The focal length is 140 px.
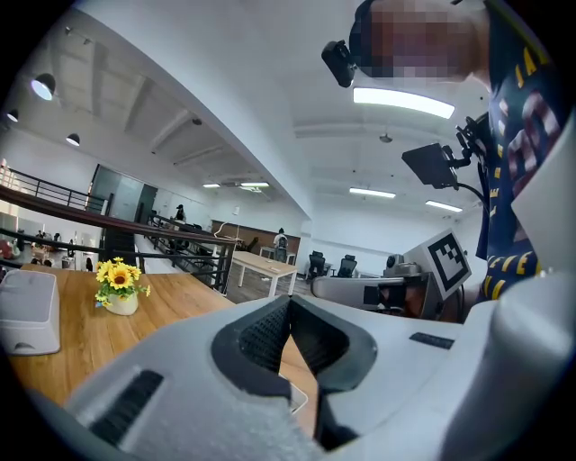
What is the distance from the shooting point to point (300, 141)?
2.84 m

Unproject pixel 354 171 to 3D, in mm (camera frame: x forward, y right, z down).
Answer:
(3388, 1859, -1603)

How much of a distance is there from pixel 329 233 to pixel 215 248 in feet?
12.92

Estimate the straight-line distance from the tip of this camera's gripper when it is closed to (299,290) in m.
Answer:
3.48

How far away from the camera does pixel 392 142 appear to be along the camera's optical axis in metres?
2.04

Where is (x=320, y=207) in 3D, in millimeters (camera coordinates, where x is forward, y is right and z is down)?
(4885, 1236, -794)

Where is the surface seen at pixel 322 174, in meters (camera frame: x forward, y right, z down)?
(3.897, 1.076, -1.673)

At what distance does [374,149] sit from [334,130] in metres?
1.00

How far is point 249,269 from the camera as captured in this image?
4.13 meters

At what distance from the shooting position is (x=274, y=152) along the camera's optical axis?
2.08 m

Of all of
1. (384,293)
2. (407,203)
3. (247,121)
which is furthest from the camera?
(407,203)

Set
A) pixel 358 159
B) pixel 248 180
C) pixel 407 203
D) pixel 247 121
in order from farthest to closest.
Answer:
pixel 248 180
pixel 407 203
pixel 358 159
pixel 247 121

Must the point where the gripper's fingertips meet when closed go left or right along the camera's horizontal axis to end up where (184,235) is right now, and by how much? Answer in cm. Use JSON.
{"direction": "left", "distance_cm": 94.5}

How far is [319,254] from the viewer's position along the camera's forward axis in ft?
12.65

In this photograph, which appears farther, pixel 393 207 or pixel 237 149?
pixel 393 207

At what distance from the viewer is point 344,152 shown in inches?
111.42

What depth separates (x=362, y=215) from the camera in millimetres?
4307

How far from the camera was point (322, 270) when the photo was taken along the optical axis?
3860mm

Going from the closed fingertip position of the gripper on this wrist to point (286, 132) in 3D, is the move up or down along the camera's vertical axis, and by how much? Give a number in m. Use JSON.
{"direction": "up", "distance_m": 1.919}

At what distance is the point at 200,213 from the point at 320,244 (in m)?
6.13

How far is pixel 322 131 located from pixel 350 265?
3.48m

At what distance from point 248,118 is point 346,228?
4194 millimetres

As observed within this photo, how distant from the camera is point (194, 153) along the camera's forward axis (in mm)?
3899

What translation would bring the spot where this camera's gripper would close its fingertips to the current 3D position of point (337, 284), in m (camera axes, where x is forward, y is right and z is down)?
(0.029, 0.048, 0.008)

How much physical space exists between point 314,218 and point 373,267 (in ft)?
8.80

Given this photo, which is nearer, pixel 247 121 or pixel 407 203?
pixel 247 121
